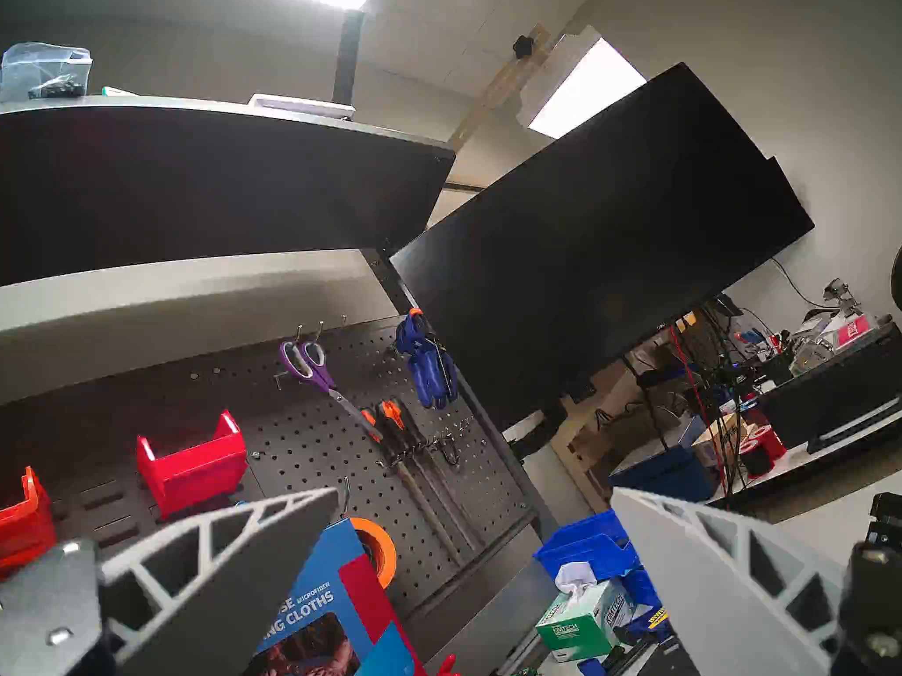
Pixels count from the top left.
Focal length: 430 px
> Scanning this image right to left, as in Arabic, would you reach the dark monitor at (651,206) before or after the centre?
before
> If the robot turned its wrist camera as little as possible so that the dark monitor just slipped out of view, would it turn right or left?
left
